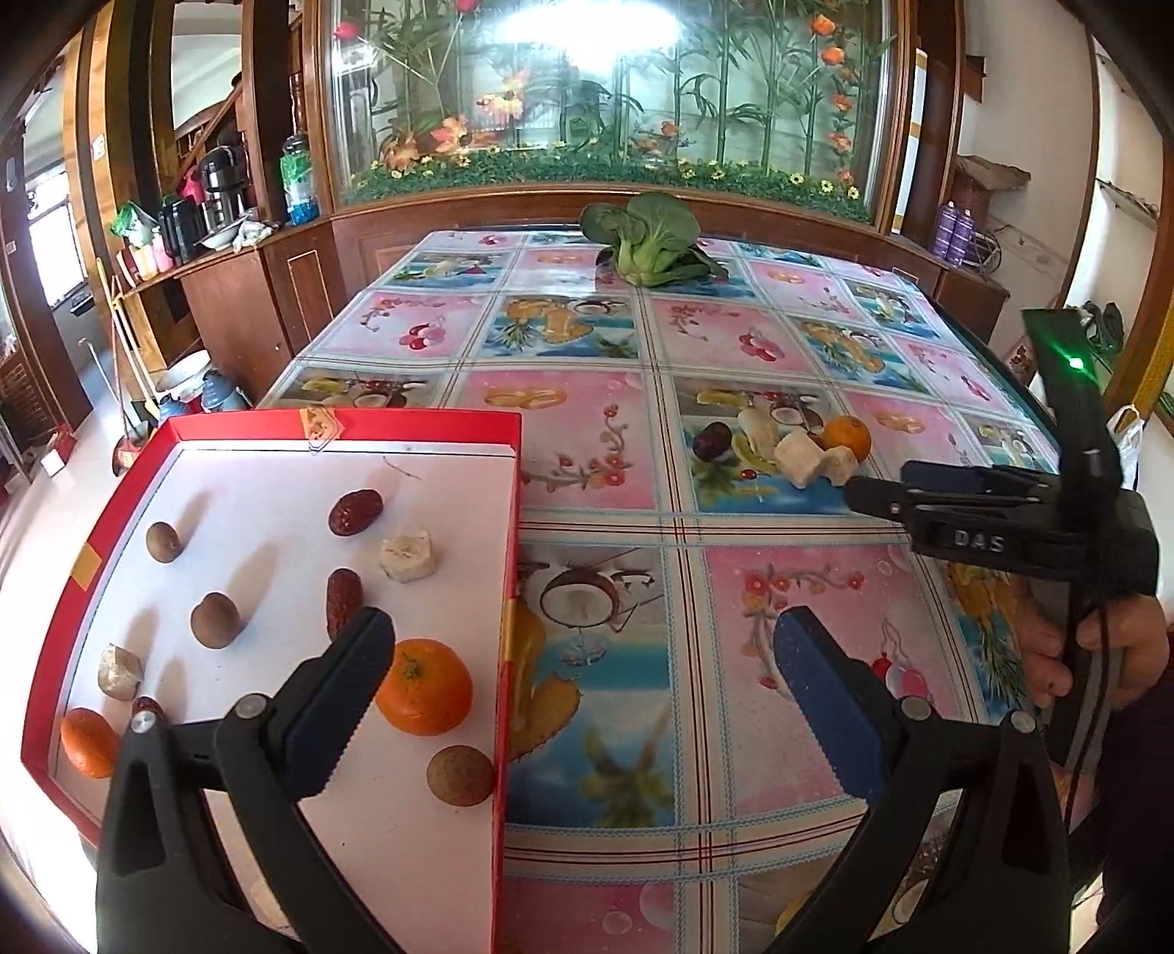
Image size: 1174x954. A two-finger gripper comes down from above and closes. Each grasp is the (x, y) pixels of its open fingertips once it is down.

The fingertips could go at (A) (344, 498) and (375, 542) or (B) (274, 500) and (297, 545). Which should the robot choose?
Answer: A

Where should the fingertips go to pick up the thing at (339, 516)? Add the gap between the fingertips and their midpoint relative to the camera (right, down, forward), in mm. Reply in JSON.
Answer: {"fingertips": [[313, 550], [401, 487]], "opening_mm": 55, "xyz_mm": [-108, 16, 199]}

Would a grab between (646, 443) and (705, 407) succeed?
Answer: No

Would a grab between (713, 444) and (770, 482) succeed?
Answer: No

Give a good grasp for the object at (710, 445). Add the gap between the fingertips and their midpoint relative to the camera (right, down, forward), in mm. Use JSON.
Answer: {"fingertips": [[688, 430], [736, 465]], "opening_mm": 37, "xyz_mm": [75, -21, 252]}

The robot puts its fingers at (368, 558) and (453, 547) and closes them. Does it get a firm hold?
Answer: Yes

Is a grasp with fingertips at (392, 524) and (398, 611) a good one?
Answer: Yes

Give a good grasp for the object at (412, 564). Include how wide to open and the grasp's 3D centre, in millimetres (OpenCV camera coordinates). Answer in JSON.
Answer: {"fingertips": [[406, 528], [414, 600]], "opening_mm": 40, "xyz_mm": [-75, 34, 185]}

